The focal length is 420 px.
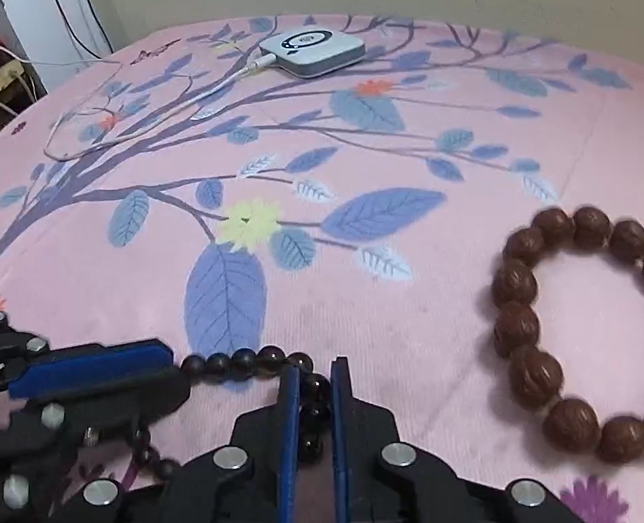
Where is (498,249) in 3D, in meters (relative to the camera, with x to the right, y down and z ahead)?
(0.068, -0.005, 0.151)

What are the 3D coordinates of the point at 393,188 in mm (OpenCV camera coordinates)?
(32, -33, 185)

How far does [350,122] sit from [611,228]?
0.152 metres

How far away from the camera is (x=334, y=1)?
36.4cm

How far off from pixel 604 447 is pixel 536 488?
0.046 meters

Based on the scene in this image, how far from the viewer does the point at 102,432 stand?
103 millimetres

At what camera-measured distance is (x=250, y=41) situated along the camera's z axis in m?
0.388

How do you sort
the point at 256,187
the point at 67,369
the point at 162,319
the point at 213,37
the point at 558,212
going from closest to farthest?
the point at 67,369
the point at 558,212
the point at 162,319
the point at 256,187
the point at 213,37

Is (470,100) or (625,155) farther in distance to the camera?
(470,100)

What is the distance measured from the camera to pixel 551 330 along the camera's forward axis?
124 mm

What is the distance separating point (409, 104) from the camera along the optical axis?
237mm

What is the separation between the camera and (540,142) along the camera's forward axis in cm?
19.3

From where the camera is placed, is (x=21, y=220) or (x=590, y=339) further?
(x=21, y=220)

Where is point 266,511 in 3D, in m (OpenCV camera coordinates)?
(-0.010, 0.046, 0.067)

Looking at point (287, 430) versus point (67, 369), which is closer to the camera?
point (287, 430)

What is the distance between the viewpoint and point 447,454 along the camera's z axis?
10.6cm

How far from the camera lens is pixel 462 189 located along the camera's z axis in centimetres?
17.7

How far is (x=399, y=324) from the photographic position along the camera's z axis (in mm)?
138

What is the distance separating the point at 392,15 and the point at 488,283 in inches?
12.26

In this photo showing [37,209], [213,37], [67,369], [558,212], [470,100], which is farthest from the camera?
[213,37]

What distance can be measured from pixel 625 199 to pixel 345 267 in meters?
0.136

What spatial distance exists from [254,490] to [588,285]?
132 mm

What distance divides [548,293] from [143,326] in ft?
0.517
